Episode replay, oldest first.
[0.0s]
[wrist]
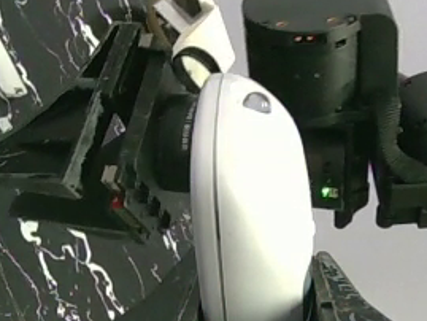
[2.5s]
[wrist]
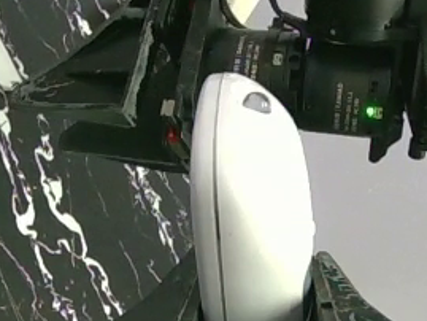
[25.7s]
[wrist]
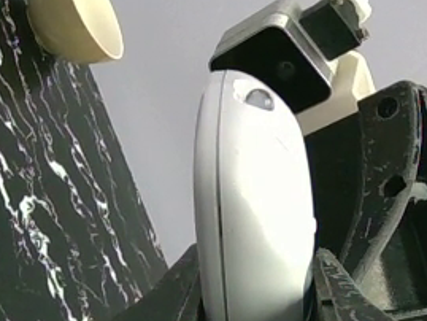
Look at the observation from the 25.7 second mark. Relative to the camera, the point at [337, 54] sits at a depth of 0.26 metres.
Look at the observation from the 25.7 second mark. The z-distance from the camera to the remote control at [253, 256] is 0.10 metres.
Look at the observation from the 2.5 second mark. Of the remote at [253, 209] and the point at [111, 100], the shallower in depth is the remote at [253, 209].
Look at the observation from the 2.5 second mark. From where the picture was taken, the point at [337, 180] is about 0.86 metres away.
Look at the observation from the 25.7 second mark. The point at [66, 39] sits 0.63 metres from the camera.
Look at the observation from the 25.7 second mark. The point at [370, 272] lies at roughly 0.18 metres from the camera.
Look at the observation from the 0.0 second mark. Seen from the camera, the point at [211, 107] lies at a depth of 0.11 metres.
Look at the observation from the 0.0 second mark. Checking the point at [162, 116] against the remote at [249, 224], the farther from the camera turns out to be the point at [162, 116].
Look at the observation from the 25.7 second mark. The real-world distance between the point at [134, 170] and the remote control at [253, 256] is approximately 0.70 metres.
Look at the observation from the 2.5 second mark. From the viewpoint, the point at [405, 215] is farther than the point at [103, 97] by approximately 0.48 metres.
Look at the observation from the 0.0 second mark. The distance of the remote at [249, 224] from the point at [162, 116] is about 0.25 metres.
